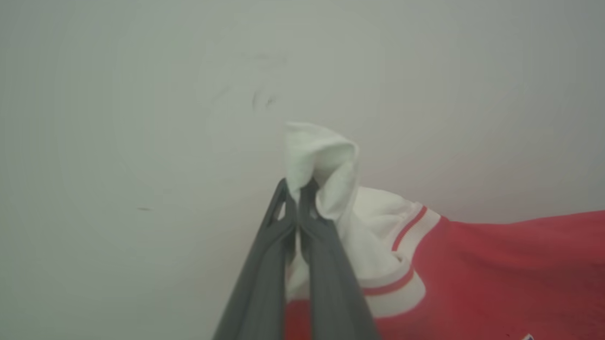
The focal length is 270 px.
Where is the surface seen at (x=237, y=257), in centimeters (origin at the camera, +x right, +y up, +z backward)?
(-6.4, -8.7, -26.7)

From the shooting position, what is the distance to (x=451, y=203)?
0.848 ft

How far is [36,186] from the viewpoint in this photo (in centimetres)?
22.6

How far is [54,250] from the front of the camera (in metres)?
0.249

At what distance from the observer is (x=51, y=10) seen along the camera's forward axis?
0.197 metres

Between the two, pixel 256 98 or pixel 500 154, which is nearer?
pixel 256 98

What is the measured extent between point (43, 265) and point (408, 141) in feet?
1.209

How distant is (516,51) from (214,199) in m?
0.298

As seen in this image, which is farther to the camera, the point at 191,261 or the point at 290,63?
the point at 191,261

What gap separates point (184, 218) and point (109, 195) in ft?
0.218

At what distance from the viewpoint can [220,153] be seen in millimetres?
226

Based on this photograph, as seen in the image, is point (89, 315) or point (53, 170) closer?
point (53, 170)

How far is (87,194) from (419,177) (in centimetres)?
29.8

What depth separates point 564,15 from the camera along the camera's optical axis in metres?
0.240

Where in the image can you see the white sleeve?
[321,151]

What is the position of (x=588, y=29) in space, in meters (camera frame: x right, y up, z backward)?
(0.301, 0.147, -0.249)

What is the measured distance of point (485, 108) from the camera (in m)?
0.229

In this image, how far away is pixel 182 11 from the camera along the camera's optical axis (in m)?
0.213
